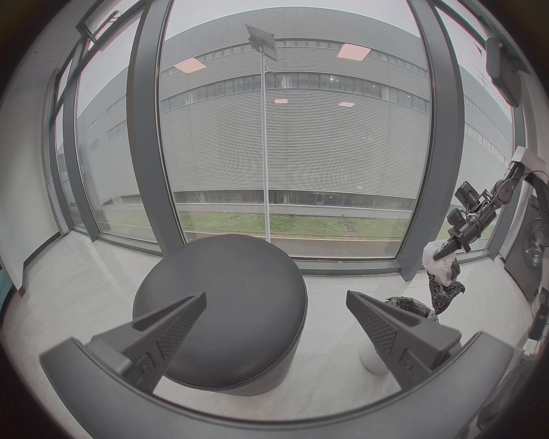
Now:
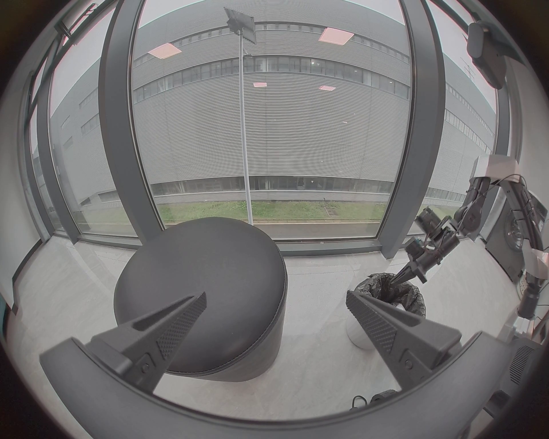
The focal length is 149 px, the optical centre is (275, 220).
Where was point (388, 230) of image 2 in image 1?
[407, 249]
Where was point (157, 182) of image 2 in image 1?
[180, 190]
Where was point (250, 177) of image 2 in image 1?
[270, 191]
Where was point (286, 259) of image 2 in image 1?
[304, 278]
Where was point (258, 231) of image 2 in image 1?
[276, 249]
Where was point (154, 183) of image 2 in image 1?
[177, 190]
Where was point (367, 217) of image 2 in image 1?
[386, 235]
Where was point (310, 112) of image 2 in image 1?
[330, 128]
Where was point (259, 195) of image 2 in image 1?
[277, 209]
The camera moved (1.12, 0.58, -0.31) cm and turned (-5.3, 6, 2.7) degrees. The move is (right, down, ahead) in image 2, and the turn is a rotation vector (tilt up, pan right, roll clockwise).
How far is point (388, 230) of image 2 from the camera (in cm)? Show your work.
Same point in image 1: (407, 249)
Lens distortion: too large to triangulate
Estimated depth ≈ 76.7 cm
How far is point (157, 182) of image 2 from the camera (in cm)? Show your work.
Same point in image 1: (180, 190)
Lens distortion: too large to triangulate
Estimated depth ≈ 66.7 cm
